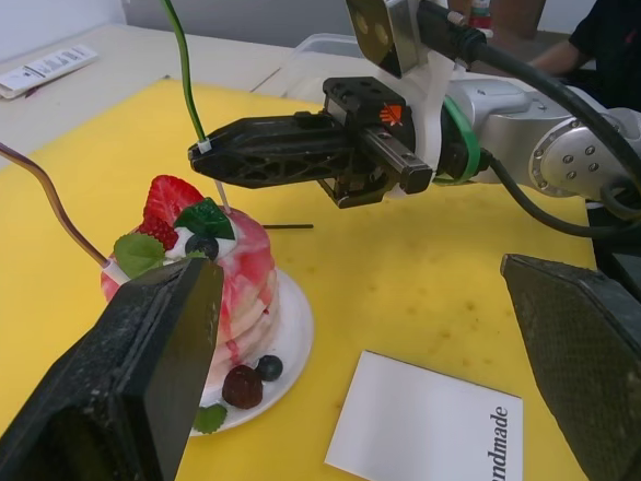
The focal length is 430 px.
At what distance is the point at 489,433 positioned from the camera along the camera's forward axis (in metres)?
0.21

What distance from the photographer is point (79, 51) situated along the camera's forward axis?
24.62 inches

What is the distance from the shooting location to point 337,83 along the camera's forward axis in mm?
215

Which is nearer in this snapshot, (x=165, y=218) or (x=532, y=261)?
(x=532, y=261)

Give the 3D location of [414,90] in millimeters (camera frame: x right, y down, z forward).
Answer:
(45, -73, 205)

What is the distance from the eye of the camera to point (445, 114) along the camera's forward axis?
0.24 meters

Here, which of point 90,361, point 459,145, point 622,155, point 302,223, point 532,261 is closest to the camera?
point 90,361

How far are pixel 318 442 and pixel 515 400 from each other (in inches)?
4.08

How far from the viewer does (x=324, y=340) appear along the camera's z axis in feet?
0.83

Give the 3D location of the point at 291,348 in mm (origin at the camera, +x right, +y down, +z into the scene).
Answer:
(-16, 59, 236)

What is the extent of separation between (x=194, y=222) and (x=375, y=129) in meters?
0.09

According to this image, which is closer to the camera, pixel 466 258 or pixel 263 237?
pixel 263 237

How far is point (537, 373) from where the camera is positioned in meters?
0.09

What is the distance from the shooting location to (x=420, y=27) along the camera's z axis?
6.87 inches

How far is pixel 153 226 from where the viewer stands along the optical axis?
19.2cm

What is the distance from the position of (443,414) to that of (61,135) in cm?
44.3

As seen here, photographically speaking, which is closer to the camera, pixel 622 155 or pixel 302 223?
pixel 622 155

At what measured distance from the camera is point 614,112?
0.25m

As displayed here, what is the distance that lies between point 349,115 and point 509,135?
0.336ft

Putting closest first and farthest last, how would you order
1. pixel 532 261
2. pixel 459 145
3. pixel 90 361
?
pixel 90 361
pixel 532 261
pixel 459 145

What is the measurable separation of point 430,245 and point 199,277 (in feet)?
0.84

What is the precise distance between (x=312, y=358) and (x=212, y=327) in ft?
0.51

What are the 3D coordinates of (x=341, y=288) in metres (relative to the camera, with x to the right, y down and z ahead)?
(0.014, 0.031, 0.284)
